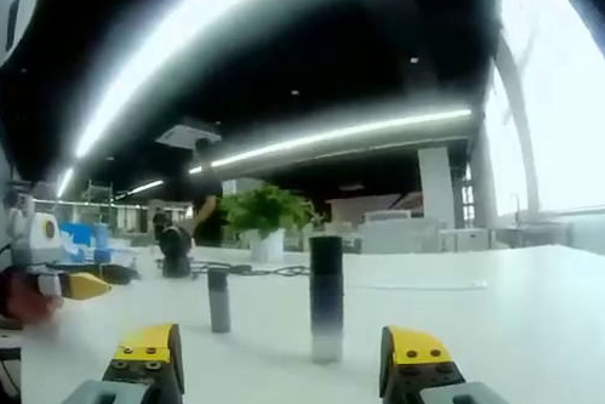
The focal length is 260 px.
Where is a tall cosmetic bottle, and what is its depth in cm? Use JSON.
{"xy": [327, 299], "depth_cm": 21.8}
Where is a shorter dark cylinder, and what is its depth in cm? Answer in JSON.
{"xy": [218, 299], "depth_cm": 28.8}
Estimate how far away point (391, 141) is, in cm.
433.5
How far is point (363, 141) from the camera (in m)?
4.410
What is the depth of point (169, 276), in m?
0.615
